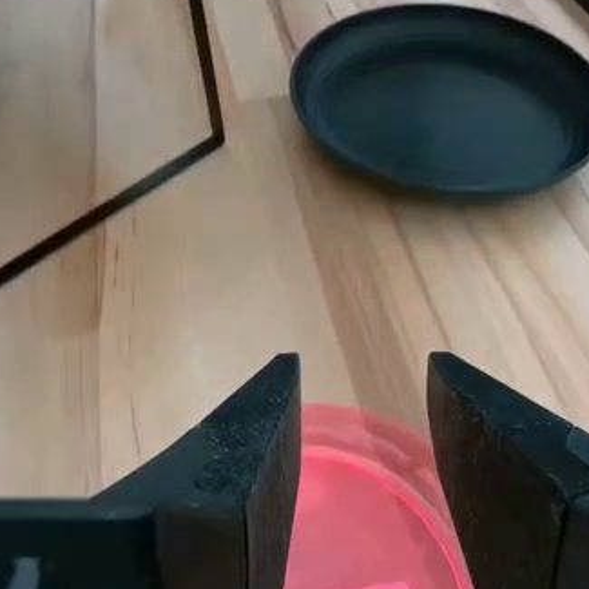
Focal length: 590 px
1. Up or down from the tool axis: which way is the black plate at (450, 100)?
up
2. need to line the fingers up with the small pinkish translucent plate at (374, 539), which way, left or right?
right
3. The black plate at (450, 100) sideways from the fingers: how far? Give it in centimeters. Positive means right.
7.7
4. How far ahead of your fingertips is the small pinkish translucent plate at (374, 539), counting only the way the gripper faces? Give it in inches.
3.1
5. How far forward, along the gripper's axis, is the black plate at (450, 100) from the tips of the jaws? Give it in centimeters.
30.3
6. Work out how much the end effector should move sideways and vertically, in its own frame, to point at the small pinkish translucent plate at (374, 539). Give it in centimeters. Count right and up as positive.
1.2, -11.8
